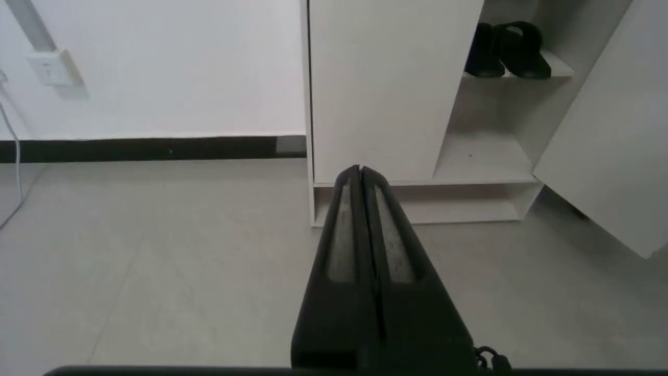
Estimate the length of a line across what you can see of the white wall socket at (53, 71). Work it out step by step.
True size ≈ 8.4 cm
Edge pixels: (52, 52), (55, 85)
Apparent size = √((55 - 52)² + (85 - 52)²) = 33 px
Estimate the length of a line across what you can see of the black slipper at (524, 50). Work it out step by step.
True size ≈ 9.6 cm
Edge pixels: (499, 58), (540, 46)
Apparent size = √((540 - 499)² + (58 - 46)²) = 43 px
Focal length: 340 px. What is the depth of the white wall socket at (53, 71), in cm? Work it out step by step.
Distance from the camera = focal length × true size / apparent size = 340 × 8.4 / 33 = 86.5 cm
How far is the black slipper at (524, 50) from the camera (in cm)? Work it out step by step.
Distance from the camera = focal length × true size / apparent size = 340 × 9.6 / 43 = 75.9 cm
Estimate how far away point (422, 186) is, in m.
0.965
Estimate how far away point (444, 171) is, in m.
0.830
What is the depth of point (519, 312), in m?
0.754
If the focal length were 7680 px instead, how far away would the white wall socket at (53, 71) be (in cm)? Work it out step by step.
Distance from the camera = focal length × true size / apparent size = 7680 × 8.4 / 33 = 1954.9 cm
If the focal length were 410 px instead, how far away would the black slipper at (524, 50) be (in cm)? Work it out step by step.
Distance from the camera = focal length × true size / apparent size = 410 × 9.6 / 43 = 91.5 cm
